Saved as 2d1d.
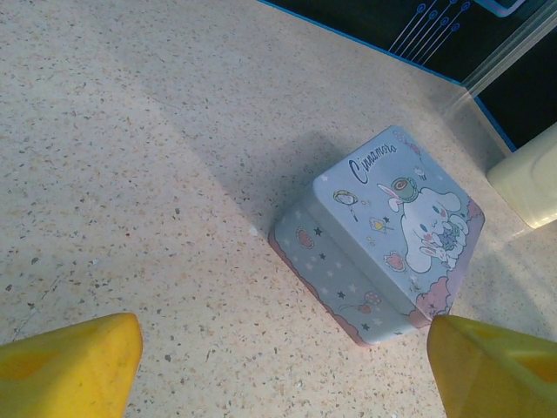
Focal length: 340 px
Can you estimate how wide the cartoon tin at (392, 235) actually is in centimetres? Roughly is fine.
13
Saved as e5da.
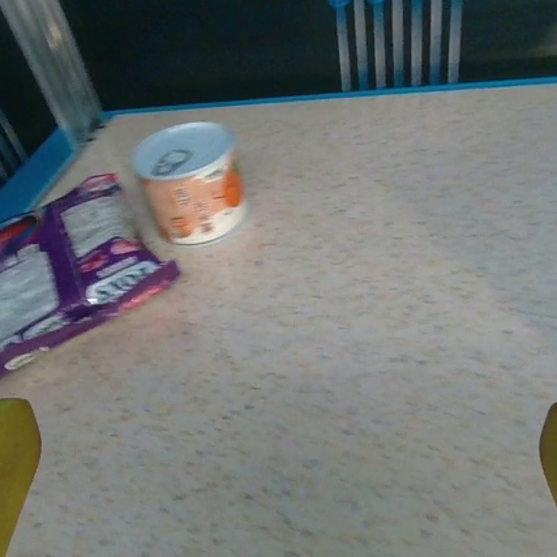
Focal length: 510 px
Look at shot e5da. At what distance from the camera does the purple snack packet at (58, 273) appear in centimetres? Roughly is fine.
33
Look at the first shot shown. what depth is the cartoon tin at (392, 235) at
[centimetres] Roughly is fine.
24
